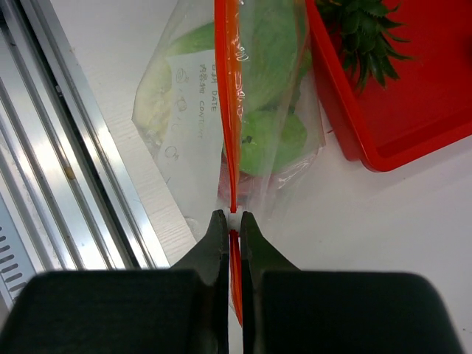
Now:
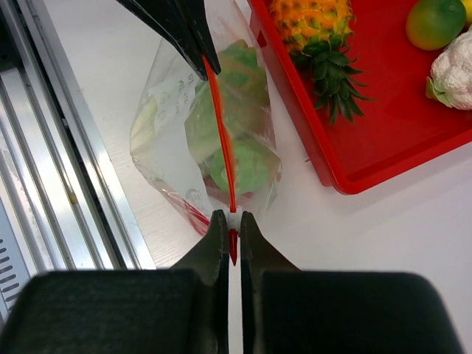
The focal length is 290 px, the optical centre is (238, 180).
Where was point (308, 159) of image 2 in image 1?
[331, 130]
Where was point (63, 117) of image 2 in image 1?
[55, 84]
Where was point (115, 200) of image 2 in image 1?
[116, 175]
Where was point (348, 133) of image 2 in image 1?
[378, 100]
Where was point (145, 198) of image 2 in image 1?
[149, 172]
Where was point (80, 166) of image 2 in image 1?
[76, 136]
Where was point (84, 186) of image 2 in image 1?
[81, 158]
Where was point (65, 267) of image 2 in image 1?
[65, 248]
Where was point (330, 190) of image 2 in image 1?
[356, 165]
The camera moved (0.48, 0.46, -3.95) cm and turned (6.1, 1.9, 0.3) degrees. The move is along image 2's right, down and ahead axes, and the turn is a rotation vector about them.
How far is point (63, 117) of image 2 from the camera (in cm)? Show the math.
Match in image 1: (55, 84)
Lens distortion: small
With the camera's turn undone = (55, 84) rotated by (-6.1, -1.9, -0.3) degrees = (46, 117)
Parallax in x = 46 − 63 = -17 px
Pixels from centre = 46 − 238 = -192 px
Depth = (focal length × move right − pixels from centre × move ahead) ÷ parallax = (290 × 0.48 − (-192) × (-3.95)) ÷ (-17) = (139.2 − 758.4) ÷ (-17) = -619.2 ÷ (-17) = 36.4 cm
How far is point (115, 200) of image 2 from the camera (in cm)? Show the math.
Match in image 1: (116, 175)
Lens distortion: small
With the camera's turn undone = (116, 175) rotated by (-6.1, -1.9, -0.3) degrees = (104, 207)
Parallax in x = 104 − 115 = -11 px
Pixels from centre = 104 − 238 = -134 px
Depth = (focal length × move right − pixels from centre × move ahead) ÷ parallax = (290 × 0.48 − (-134) × (-3.95)) ÷ (-11) = (139.2 − 529.3) ÷ (-11) = -390.1 ÷ (-11) = 35.5 cm
